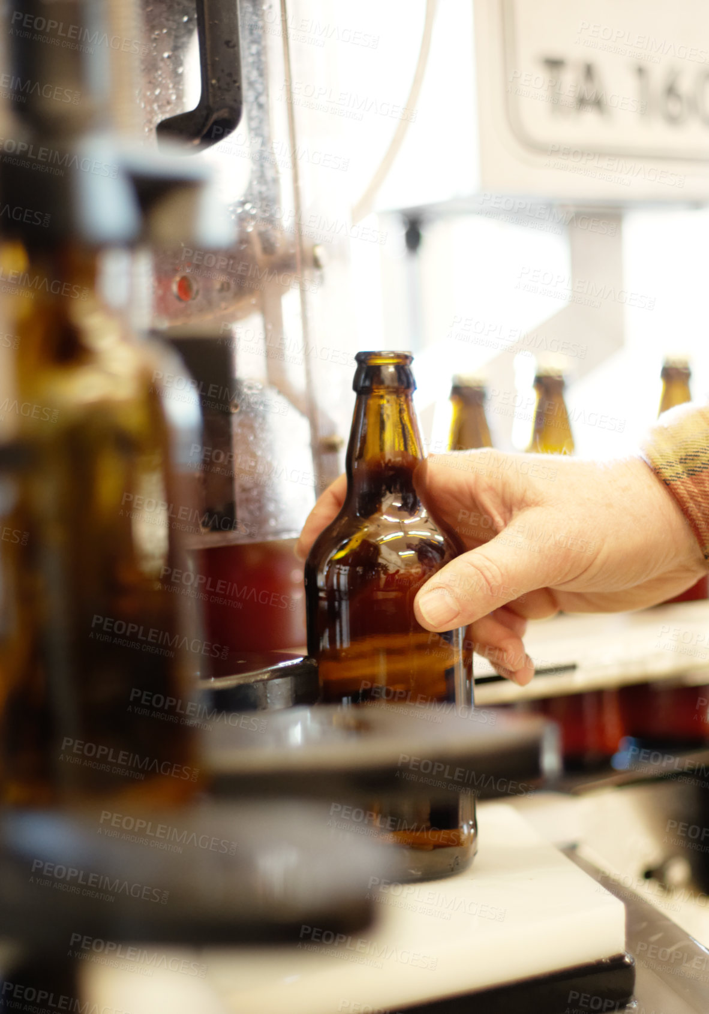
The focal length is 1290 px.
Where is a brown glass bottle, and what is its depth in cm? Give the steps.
Position in the image: (387, 591)
Edge pixels: (362, 352), (423, 875)
Span in the image = sqrt((423 - 362)**2 + (875 - 352)**2) = 527 px
Physical span ~ 20.3 cm
Depth = focal length * physical span / span in the image = 1290 * 20.3 / 527 = 49.7 cm
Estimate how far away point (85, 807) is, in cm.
32.6
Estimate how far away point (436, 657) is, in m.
0.498
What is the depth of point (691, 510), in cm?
55.1
